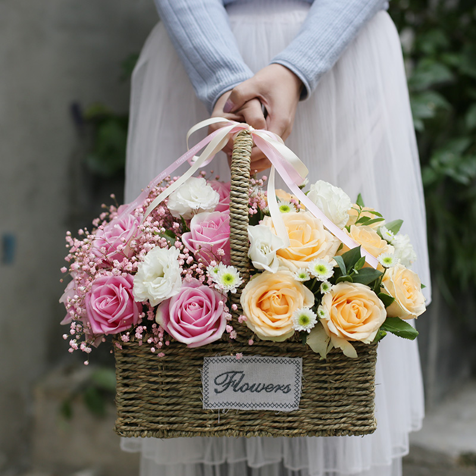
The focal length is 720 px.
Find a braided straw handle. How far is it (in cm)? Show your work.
Pixel: (240, 209)
Endpoints: (237, 316), (240, 132)
Span in pixels = √((240 - 237)² + (316 - 132)²) = 184 px
Physical span ≈ 18.4 cm
Distance from the camera = focal length · physical span / span in pixels = 720 · 18.4 / 184 = 72.0 cm
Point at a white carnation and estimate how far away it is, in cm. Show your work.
Pixel: (157, 276)
Endpoints: (141, 301), (174, 247)
Span in pixels = √((174 - 141)² + (301 - 247)²) = 63 px
Physical span ≈ 6.3 cm
Distance from the camera = focal length · physical span / span in pixels = 720 · 6.3 / 63 = 72.0 cm
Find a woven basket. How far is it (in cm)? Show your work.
Pixel: (179, 369)
Endpoints: (117, 364), (374, 376)
Span in pixels = √((374 - 117)² + (376 - 364)²) = 257 px
Physical span ≈ 26.7 cm
Distance from the camera = focal length · physical span / span in pixels = 720 · 26.7 / 257 = 74.8 cm
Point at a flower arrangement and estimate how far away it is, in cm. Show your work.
Pixel: (200, 276)
Endpoints: (63, 270), (417, 276)
Span in pixels = √((417 - 63)² + (276 - 270)²) = 354 px
Physical span ≈ 35.9 cm
Distance from the camera = focal length · physical span / span in pixels = 720 · 35.9 / 354 = 73.0 cm
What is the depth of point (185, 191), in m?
0.777
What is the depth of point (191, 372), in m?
0.744
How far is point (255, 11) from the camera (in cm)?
97.3
